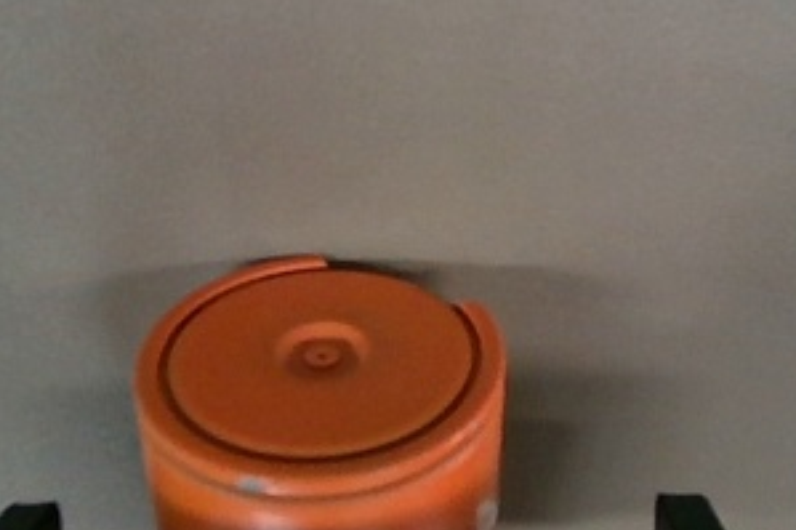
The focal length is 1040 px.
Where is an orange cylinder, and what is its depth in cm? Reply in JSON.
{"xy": [318, 395], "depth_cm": 12.4}
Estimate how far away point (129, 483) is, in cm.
16.3
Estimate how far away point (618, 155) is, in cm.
14.2
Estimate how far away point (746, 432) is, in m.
0.164
